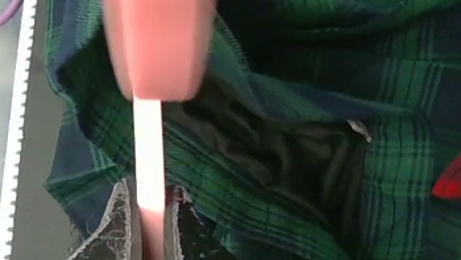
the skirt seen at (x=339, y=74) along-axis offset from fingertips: 18.6 cm
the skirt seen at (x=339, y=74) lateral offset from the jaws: 12.9 cm right
